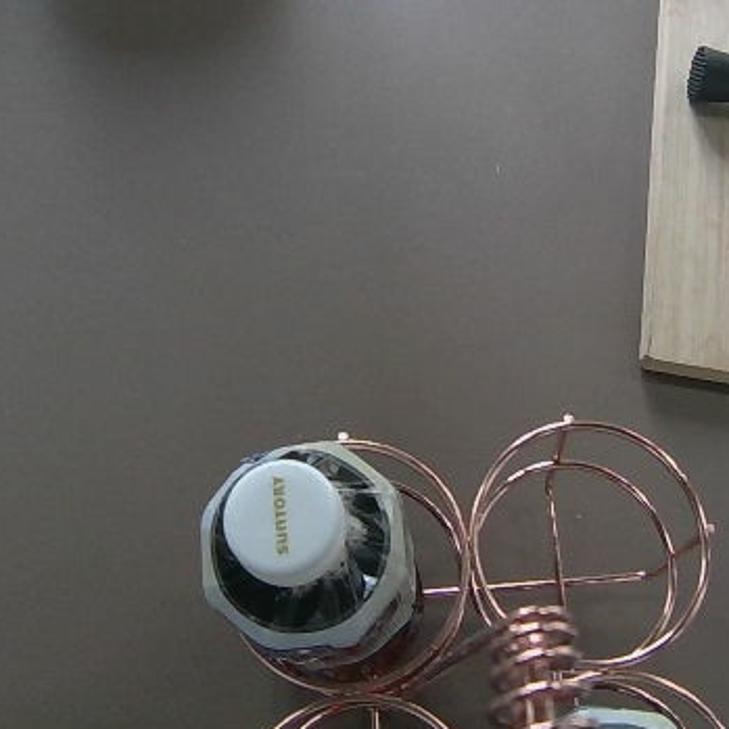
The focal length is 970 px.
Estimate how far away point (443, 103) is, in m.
0.577
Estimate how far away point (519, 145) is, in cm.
57.0
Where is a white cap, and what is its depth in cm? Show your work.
Position in the image: (287, 519)
Endpoints: (257, 466), (314, 580)
Span in the image = sqrt((314 - 257)^2 + (580 - 466)^2) = 127 px
True span: about 3.9 cm
Depth = focal length * true span / span in the image = 970 * 3.9 / 127 = 29.8 cm
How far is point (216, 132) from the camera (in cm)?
55.2
